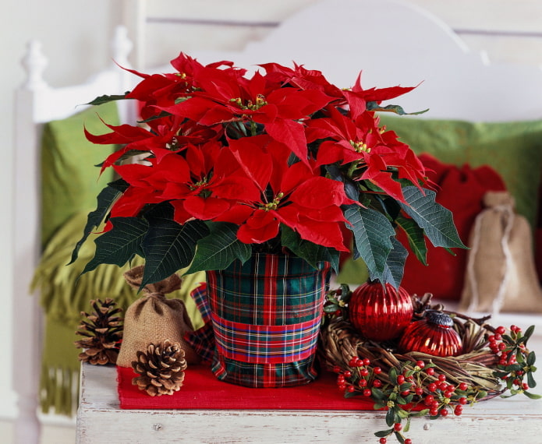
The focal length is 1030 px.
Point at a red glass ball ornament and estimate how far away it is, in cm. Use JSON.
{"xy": [380, 311], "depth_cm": 117.9}
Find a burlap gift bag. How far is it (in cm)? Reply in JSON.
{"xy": [154, 318], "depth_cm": 119.8}
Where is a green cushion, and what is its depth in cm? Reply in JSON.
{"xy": [72, 166], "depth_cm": 204.8}
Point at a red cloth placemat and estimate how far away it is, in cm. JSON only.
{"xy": [236, 396], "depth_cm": 112.0}
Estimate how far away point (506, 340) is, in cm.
118.3
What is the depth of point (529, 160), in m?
2.259
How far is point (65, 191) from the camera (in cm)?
206.0
